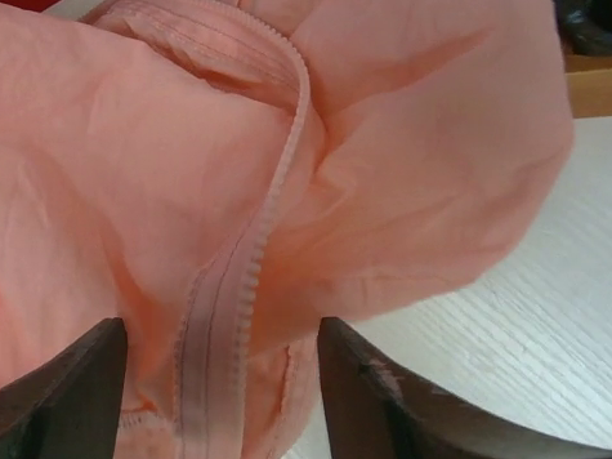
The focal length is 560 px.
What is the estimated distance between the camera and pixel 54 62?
17.1cm

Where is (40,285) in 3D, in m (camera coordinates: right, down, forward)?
(-0.074, 0.015, 0.145)

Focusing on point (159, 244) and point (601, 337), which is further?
point (601, 337)

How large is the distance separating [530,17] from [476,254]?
6.0 centimetres

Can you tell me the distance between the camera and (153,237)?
0.16m

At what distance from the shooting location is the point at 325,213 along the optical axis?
17.2 cm

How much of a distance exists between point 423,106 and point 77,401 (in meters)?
0.11

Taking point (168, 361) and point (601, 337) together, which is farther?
point (601, 337)

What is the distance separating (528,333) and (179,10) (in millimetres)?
189

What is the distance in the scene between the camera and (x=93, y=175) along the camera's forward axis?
0.17 metres

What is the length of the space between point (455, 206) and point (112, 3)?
6.67 inches

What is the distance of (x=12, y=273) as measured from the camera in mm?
145

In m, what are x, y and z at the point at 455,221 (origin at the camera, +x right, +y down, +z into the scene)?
(0.041, -0.002, 0.164)

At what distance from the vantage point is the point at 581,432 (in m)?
0.23

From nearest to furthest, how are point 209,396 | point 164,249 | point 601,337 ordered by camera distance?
point 209,396
point 164,249
point 601,337

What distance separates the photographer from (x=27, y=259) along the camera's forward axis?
5.75 inches

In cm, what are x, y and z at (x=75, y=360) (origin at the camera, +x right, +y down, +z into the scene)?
(-4.5, 2.6, 10.4)

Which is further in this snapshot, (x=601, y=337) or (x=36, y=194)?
(x=601, y=337)

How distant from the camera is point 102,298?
0.489 feet

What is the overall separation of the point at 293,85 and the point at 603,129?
0.14 metres

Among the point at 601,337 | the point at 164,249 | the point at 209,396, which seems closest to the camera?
the point at 209,396

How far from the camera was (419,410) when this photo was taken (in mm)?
87
